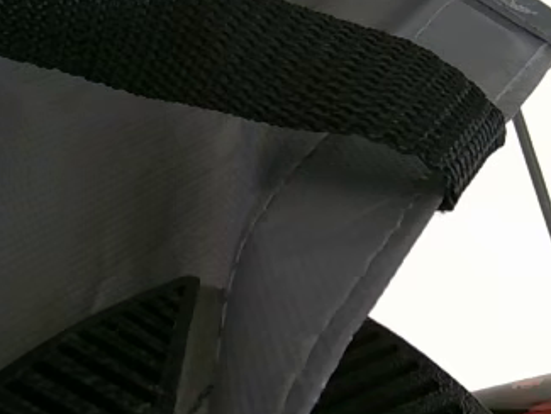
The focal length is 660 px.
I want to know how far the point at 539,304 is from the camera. ~50.1 centimetres.
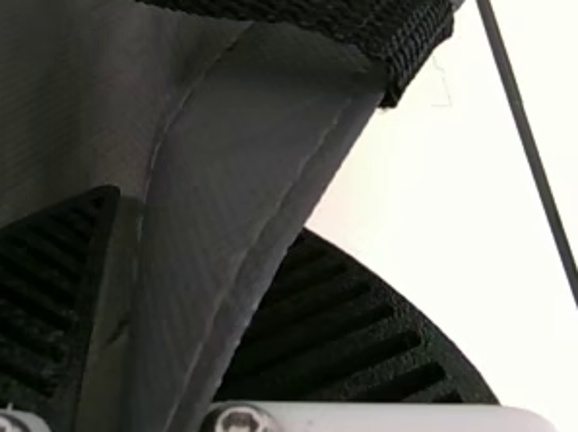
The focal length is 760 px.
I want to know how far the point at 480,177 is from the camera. ~51.0 centimetres.
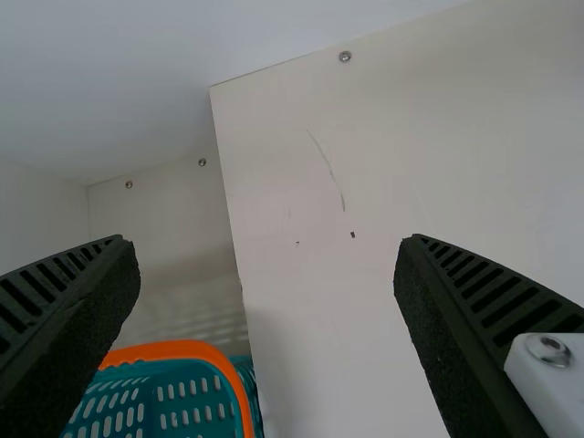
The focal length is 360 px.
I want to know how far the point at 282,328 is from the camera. ~36.0 centimetres.
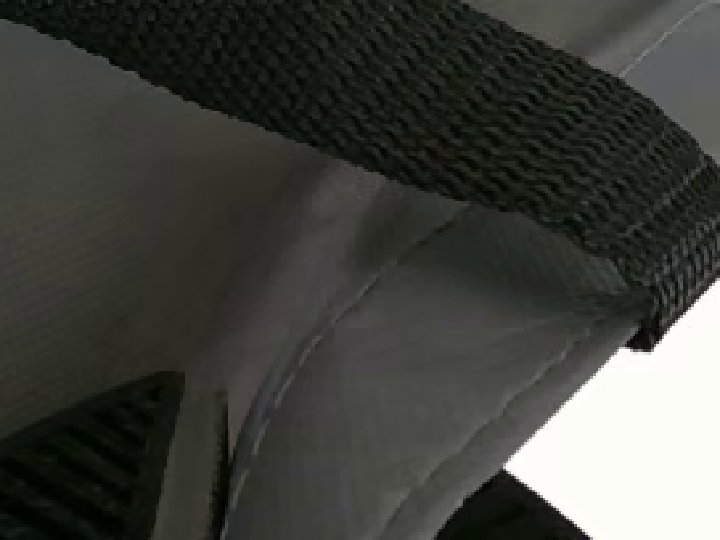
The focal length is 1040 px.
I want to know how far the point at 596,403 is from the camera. ~45.8 centimetres.
